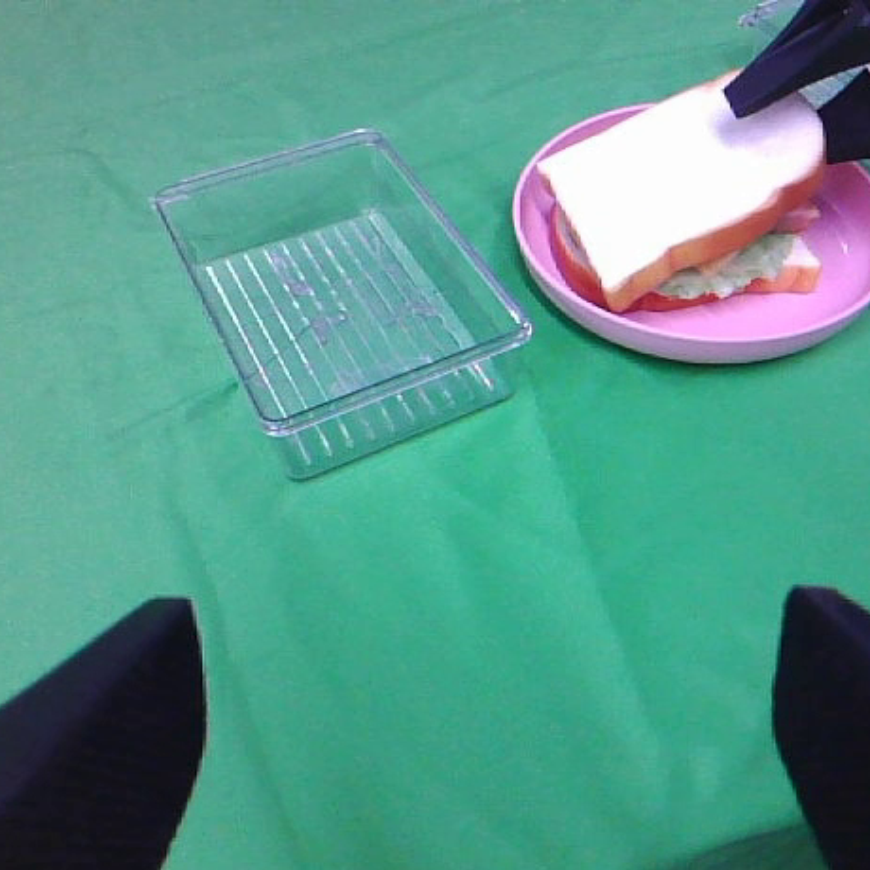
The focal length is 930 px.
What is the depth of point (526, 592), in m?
0.399
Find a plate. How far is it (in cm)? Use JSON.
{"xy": [853, 237], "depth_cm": 53.3}
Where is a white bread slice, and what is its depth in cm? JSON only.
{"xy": [685, 180], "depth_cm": 48.2}
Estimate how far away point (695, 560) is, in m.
0.411
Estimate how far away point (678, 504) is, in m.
0.430
